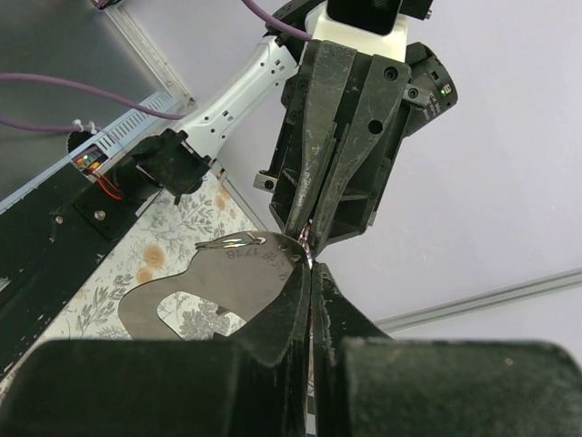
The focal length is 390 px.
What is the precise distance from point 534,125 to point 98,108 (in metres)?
0.777

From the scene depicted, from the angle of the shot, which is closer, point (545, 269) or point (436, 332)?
point (545, 269)

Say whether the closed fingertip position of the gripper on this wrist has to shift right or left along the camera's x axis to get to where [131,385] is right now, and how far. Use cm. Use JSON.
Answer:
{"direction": "left", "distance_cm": 2.1}

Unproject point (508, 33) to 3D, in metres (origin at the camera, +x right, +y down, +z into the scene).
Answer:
(0.376, -0.319, 0.655)

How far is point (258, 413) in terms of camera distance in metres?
0.043

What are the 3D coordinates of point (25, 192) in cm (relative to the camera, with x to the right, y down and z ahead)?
(-32.0, -3.1, 49.1)

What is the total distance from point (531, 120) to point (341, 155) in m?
0.710

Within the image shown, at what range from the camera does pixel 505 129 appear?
74.9 cm

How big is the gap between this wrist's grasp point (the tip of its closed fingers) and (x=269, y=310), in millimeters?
53

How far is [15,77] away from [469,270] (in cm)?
97.0

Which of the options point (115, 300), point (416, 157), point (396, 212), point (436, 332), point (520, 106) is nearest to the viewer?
point (115, 300)

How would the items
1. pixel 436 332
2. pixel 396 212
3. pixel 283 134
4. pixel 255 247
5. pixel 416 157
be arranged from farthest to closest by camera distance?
pixel 436 332
pixel 396 212
pixel 416 157
pixel 283 134
pixel 255 247

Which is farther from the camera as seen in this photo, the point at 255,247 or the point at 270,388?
the point at 255,247

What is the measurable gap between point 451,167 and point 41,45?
0.751m

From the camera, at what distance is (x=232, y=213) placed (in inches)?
32.81

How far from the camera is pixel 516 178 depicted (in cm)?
80.0

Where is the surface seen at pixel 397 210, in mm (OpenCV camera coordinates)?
(250, -18, 907)

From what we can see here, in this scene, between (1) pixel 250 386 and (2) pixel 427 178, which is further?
(2) pixel 427 178

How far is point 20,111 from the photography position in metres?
0.525

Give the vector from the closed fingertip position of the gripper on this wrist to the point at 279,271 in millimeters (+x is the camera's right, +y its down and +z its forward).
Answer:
(-12, 1, 6)

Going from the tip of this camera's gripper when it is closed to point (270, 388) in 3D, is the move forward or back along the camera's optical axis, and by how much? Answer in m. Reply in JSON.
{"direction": "back", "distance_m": 0.102}

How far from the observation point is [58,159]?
0.545m

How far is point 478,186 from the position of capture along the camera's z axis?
2.716 feet

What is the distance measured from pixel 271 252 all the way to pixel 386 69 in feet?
0.409

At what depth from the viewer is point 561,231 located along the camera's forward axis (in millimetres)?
848

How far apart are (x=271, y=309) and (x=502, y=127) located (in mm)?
799

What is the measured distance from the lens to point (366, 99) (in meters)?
0.206
